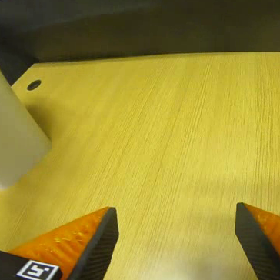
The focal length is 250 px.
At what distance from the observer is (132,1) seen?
51.1 cm

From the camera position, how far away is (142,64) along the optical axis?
68.5 centimetres

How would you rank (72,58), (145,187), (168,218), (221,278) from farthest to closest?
(72,58) → (145,187) → (168,218) → (221,278)

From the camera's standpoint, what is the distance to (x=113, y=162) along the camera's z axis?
48.3 cm

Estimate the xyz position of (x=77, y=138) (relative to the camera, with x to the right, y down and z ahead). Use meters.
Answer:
(-0.142, 0.000, 0.556)

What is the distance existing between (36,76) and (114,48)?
13.89 inches

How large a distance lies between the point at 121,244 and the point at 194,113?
1.069ft

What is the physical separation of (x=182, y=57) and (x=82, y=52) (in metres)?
0.327

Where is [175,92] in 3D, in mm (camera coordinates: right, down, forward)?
(83, -125, 565)

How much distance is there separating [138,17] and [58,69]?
39.9cm

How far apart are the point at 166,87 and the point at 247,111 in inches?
8.41

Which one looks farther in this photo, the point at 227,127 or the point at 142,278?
the point at 227,127

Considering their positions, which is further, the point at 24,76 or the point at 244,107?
the point at 24,76

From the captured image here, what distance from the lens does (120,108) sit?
584mm

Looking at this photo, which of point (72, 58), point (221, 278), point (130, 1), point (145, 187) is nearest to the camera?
point (221, 278)

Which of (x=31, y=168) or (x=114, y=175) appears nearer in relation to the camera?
(x=114, y=175)

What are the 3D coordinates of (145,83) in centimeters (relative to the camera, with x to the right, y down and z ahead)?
(1.1, -16.4, 62.2)

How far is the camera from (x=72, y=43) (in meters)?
0.713

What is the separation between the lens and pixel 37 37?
733 millimetres

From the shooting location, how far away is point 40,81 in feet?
2.642

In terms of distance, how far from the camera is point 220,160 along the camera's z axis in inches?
16.42

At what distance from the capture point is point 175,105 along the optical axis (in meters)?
0.537

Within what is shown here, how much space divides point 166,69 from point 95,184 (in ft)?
1.280
